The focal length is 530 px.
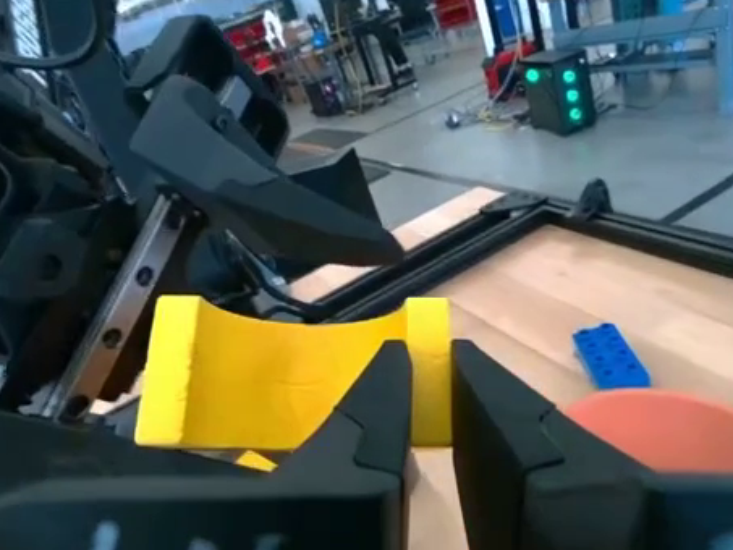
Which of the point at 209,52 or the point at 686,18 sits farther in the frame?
the point at 686,18

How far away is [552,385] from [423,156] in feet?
12.50

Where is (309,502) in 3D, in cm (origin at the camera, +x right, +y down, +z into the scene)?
(-0.4, 1.4, 3.3)

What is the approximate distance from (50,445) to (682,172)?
2849 mm

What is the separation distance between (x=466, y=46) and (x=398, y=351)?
21.445 ft

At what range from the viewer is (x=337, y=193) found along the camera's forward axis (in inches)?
95.81

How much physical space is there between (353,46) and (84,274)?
5745mm

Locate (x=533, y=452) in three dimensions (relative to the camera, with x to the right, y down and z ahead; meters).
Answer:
(0.020, 0.021, 0.060)

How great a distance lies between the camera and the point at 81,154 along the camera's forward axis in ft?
0.55

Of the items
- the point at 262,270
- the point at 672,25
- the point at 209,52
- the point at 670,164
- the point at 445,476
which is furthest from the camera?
the point at 672,25

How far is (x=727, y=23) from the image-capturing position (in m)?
2.63

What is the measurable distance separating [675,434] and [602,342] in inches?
7.44

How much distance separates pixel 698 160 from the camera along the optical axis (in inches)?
97.32

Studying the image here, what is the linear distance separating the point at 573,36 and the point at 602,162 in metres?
1.18

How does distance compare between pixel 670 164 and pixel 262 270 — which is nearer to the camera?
pixel 262 270

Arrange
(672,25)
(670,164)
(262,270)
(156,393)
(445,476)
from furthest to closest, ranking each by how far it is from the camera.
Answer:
(672,25), (670,164), (262,270), (445,476), (156,393)

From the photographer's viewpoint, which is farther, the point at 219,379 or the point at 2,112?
the point at 2,112

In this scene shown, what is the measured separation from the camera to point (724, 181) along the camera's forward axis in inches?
87.70

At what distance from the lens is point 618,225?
0.52 metres

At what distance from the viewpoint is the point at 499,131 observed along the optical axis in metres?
3.95

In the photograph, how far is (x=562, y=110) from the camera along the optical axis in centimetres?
336.0

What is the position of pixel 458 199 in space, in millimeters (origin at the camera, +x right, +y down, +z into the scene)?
(131, -107, 733)

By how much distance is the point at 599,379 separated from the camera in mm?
349
